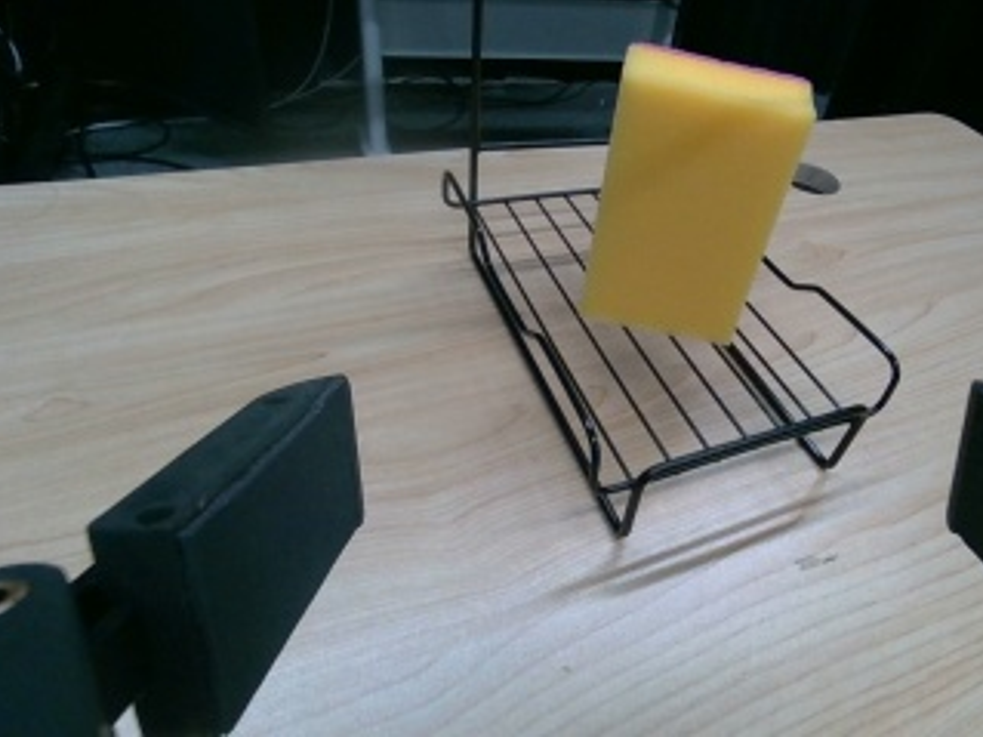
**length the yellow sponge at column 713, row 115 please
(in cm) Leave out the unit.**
10.9

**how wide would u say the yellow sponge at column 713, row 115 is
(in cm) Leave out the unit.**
6.7

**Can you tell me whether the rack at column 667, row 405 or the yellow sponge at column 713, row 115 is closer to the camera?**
yellow sponge

